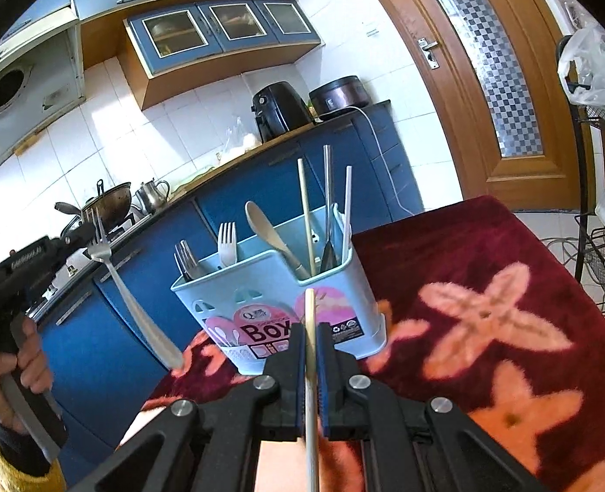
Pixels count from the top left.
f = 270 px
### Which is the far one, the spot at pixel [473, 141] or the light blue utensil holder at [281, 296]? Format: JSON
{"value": "spot at pixel [473, 141]"}

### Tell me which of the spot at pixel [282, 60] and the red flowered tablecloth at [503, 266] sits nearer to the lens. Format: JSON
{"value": "red flowered tablecloth at [503, 266]"}

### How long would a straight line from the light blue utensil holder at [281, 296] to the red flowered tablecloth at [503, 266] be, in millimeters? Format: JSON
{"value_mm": 252}

